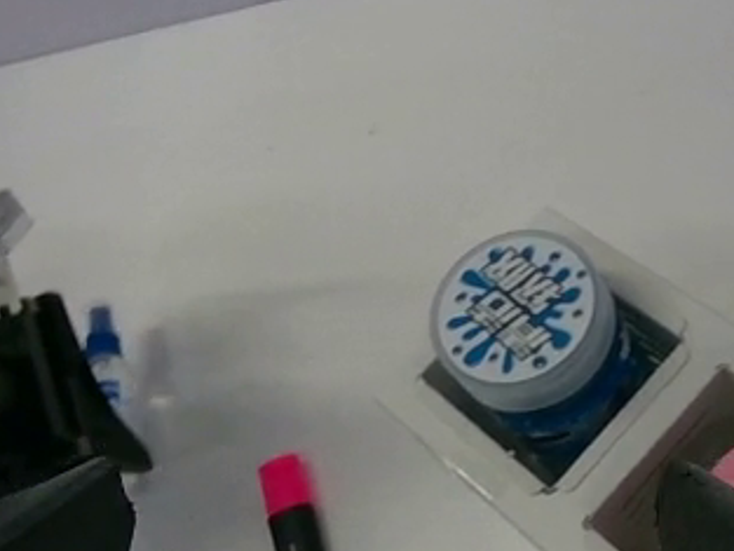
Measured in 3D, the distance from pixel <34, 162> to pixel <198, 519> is 38.3cm.
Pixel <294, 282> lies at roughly 59.6cm from the camera.
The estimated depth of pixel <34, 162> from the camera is 78.6cm.
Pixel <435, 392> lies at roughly 36.1cm from the camera.
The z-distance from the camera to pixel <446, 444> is 34.8cm.
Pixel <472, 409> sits 35.3cm from the camera.
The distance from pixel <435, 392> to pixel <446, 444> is 2.3cm.
